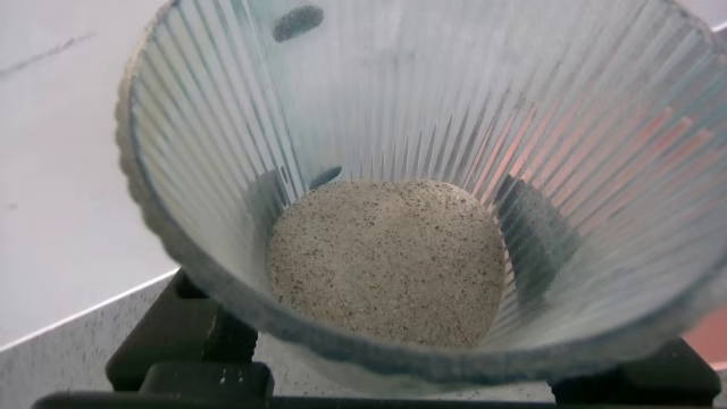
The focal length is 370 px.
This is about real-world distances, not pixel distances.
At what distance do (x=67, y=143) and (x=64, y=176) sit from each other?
0.03 metres

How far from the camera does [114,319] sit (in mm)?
365

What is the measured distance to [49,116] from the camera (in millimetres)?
218

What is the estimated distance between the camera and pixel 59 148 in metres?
0.23

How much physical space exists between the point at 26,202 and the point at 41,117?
80 millimetres

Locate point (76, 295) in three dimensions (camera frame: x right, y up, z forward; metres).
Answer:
(-0.274, -0.091, 0.356)

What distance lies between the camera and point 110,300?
376 mm

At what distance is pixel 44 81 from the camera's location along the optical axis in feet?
0.66

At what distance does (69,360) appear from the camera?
1.171ft

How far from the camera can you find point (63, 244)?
0.30 metres

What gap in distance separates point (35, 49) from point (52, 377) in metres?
0.32

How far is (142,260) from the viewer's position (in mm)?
344

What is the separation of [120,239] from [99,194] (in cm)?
5.7

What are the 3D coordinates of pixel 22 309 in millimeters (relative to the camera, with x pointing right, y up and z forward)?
(-320, -102, 347)

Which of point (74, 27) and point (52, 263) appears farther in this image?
point (52, 263)

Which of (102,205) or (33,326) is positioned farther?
(33,326)

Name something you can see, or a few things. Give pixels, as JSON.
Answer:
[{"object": "cup", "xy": [227, 170]}]

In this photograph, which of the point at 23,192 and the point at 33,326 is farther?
the point at 33,326
